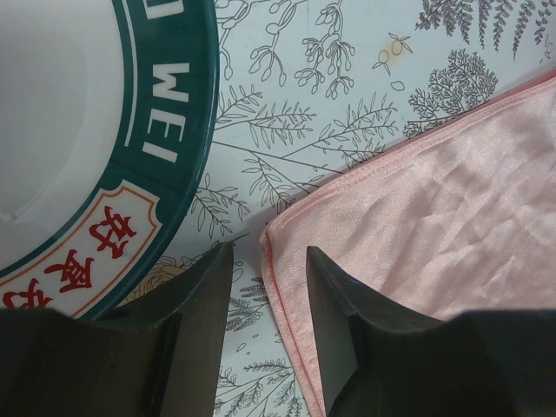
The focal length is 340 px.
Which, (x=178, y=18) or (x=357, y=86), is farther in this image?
(x=357, y=86)

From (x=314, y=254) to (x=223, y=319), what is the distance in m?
0.04

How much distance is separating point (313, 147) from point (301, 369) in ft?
0.41

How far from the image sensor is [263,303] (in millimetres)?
170

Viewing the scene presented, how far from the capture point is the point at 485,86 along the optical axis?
0.20 meters

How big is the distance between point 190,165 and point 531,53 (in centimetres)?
22.5

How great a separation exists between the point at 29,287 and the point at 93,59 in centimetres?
7.6

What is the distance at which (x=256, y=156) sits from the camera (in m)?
0.15

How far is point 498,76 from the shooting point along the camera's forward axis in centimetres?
20.0

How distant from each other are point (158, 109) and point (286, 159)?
6.2 centimetres

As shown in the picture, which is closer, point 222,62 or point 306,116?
point 222,62

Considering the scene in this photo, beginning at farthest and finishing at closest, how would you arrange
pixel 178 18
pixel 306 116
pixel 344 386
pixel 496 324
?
pixel 306 116 > pixel 178 18 > pixel 344 386 > pixel 496 324

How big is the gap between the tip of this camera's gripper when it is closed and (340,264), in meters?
0.05

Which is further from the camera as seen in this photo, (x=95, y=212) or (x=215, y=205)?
(x=215, y=205)

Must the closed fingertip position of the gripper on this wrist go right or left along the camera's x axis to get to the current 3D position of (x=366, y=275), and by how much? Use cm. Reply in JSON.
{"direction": "right", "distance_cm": 5.5}

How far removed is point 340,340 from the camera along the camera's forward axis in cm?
7.2

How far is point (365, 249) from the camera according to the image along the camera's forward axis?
0.19 metres

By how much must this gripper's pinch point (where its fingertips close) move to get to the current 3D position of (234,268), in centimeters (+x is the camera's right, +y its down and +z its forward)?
(-1.5, 0.8, 0.7)

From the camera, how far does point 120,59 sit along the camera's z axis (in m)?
0.11

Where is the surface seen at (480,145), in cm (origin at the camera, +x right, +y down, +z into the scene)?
(12.8, -4.0, 20.6)

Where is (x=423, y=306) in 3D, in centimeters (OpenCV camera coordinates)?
(10.3, 6.4, 22.9)

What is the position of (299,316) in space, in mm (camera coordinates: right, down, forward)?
(15, 55, 180)

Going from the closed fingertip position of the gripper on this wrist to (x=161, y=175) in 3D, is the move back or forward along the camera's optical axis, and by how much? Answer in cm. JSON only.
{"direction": "back", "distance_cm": 3.7}

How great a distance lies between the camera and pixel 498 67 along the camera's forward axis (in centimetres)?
19.7

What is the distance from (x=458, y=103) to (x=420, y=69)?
0.121 feet

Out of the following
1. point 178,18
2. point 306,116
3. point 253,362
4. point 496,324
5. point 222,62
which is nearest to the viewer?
point 496,324

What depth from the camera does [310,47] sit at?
14.3 cm
